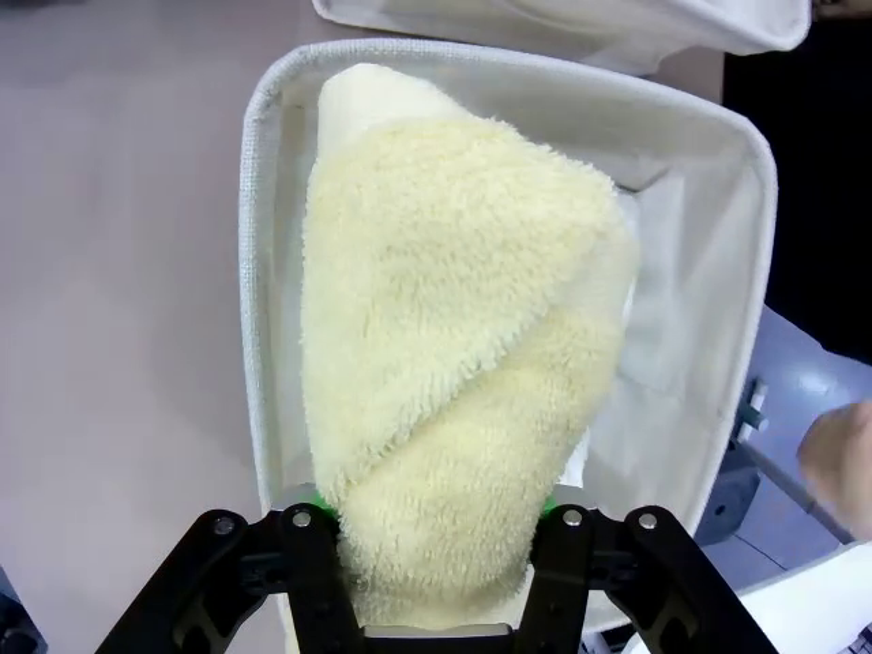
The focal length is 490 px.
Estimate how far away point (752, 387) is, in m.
1.45
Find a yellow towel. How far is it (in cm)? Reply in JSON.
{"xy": [463, 369], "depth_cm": 9.6}
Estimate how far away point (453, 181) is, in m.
0.09
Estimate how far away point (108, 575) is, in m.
0.32
